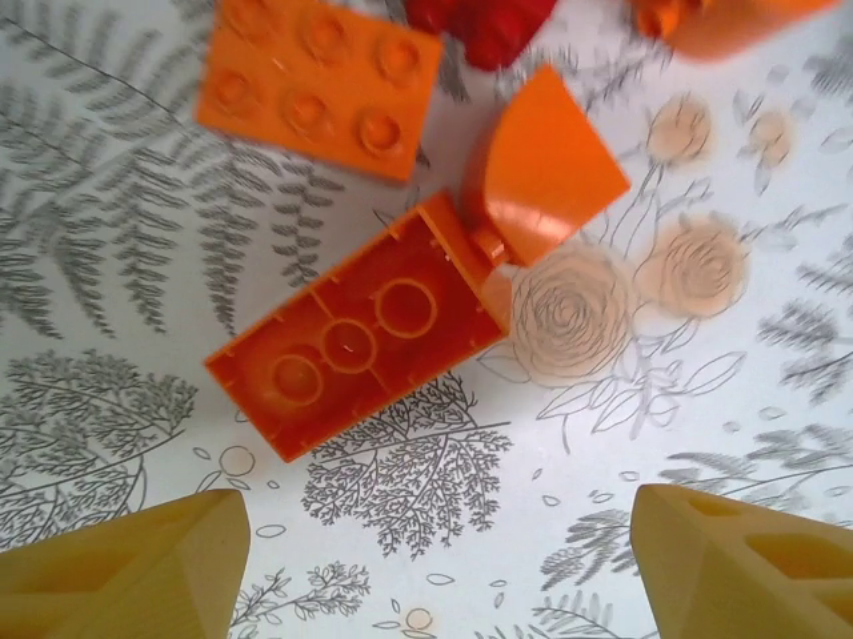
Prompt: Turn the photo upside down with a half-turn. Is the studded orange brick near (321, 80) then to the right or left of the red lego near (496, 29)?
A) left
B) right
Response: B

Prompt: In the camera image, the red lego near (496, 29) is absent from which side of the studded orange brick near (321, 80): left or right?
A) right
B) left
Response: B

